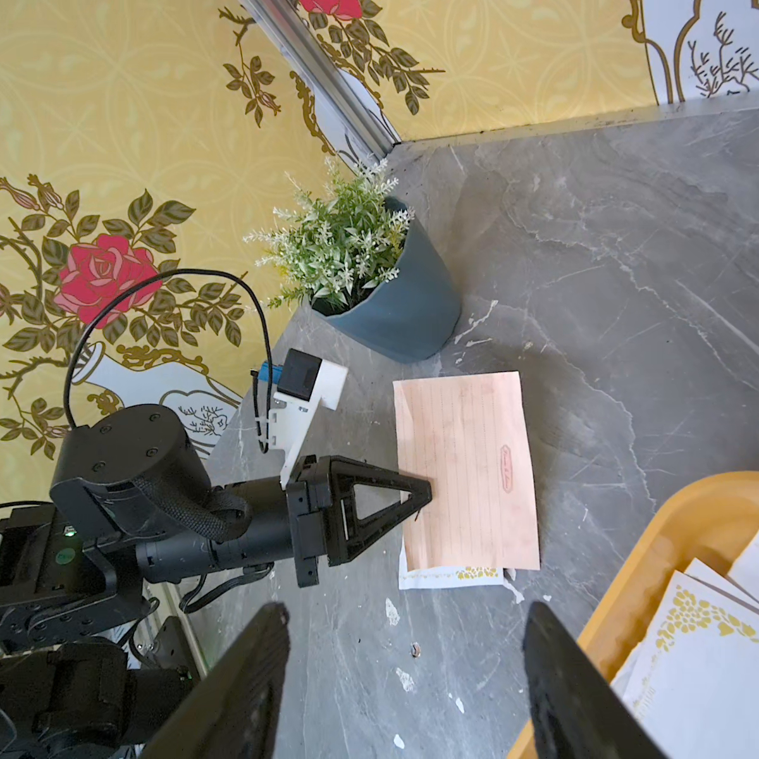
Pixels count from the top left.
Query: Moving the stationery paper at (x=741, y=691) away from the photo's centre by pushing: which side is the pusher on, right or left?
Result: left
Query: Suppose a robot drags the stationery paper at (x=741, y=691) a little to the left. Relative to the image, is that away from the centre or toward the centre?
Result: toward the centre
